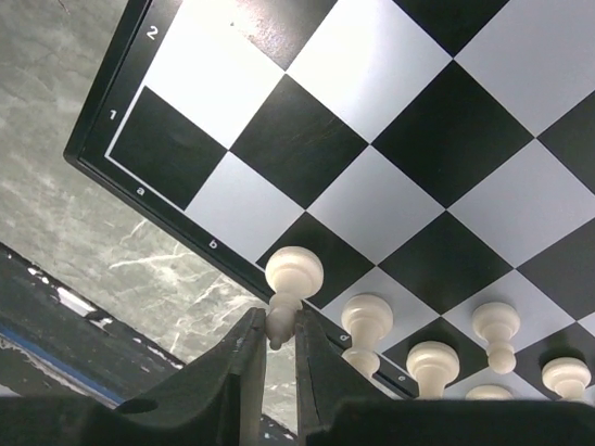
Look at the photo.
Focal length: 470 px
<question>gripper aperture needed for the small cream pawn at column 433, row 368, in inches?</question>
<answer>0.7 inches</answer>
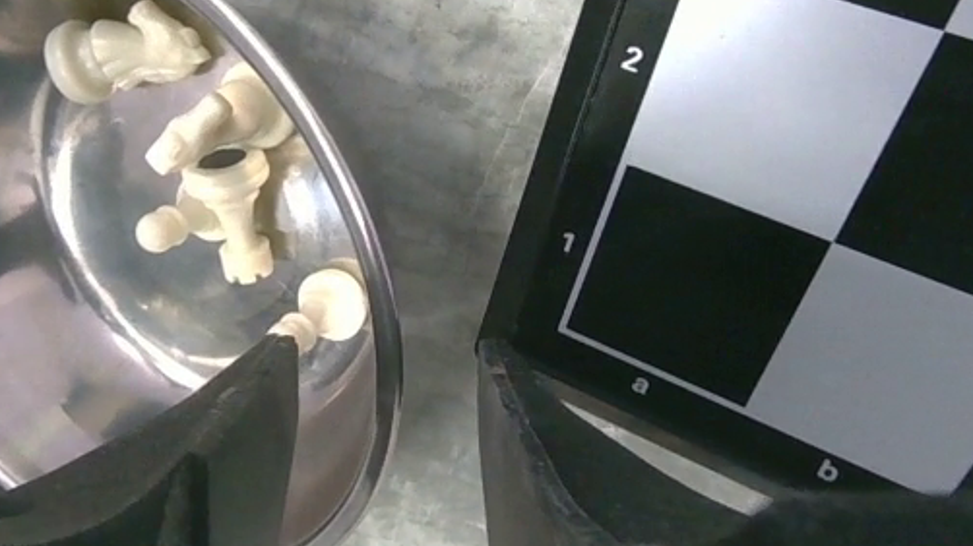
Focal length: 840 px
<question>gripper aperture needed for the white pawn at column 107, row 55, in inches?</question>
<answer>0.5 inches</answer>
